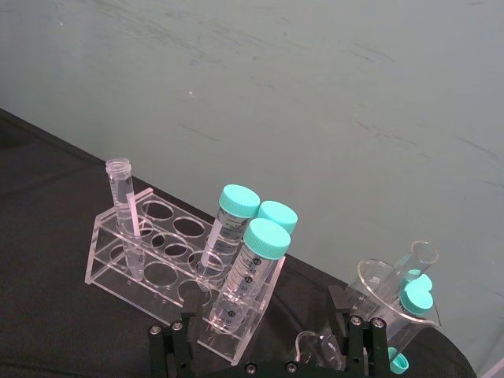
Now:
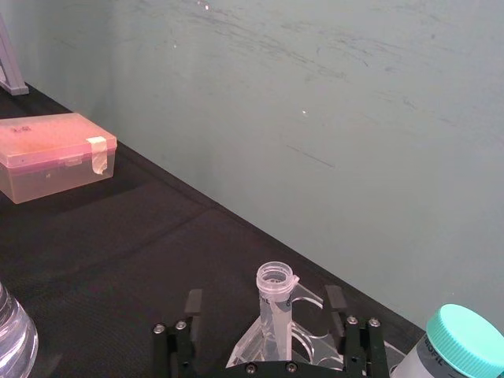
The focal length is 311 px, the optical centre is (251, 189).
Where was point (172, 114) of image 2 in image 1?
[62, 93]
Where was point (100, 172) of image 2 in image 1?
out of view
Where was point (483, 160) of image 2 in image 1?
[325, 131]
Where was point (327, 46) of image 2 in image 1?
[206, 35]
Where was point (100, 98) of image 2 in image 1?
out of view
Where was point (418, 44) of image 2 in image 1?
[275, 39]
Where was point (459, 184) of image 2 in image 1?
[311, 151]
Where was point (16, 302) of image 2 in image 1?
out of view
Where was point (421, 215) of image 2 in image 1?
[287, 178]
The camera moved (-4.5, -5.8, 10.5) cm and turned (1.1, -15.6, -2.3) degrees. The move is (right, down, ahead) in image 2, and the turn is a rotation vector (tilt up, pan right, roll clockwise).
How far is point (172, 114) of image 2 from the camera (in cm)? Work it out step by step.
Same point in image 1: (62, 93)
Lens distortion: small
With the camera's turn undone = (62, 93) rotated by (-1.1, 15.6, 2.3) degrees = (168, 105)
Parallax in y = 105 - 114 = -9 px, too small to triangulate
Estimated depth ~ 87.3 cm
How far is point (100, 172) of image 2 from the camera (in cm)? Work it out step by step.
Same point in image 1: out of view, so can't triangulate
Estimated depth ~ 36.7 cm
